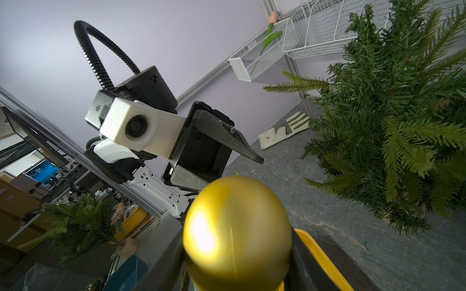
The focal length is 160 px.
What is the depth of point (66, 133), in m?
0.653
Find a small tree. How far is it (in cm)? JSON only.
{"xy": [81, 228], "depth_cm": 66.1}
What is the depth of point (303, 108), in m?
0.849
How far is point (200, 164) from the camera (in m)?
0.182
